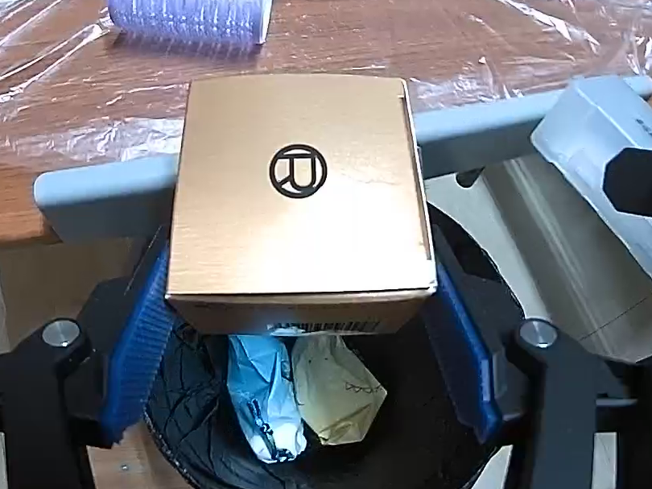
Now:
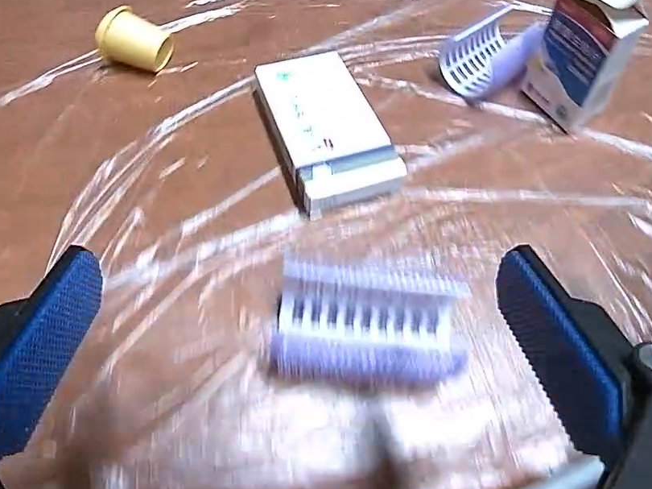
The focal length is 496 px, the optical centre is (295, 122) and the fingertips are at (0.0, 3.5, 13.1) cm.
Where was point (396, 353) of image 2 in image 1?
[216, 9]
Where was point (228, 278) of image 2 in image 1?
out of view
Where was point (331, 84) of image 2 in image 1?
out of view
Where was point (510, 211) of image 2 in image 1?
out of view
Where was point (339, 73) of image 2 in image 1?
out of view
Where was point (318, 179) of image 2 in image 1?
out of view
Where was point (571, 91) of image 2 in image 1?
out of view
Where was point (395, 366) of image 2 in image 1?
[216, 25]
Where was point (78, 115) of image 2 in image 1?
out of view
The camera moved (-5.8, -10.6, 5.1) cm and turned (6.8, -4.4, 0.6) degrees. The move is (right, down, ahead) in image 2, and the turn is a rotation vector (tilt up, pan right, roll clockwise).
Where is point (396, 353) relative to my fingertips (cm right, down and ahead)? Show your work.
In image 1: (216, 9)
Lens distortion: too large to triangulate
Depth by eye ≈ 15.4 cm
Right of the camera ≈ 3.4 cm
Down from the camera ≈ 7.9 cm
Offset = (right, down, depth) - fingertips = (3.4, 7.9, 15.4) - (0.0, 3.5, 13.1) = (3.4, 4.4, 2.3) cm
If I closed now, would that point be between the fingertips? no
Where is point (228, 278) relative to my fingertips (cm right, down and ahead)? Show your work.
In image 1: out of view, so can't triangulate
Depth by eye ≈ 20.5 cm
Right of the camera ≈ -2.9 cm
Down from the camera ≈ 6.7 cm
Offset = (right, down, depth) - fingertips = (-2.9, 6.7, 20.5) - (0.0, 3.5, 13.1) = (-2.9, 3.2, 7.4) cm
If I closed now, would that point be between the fingertips? no
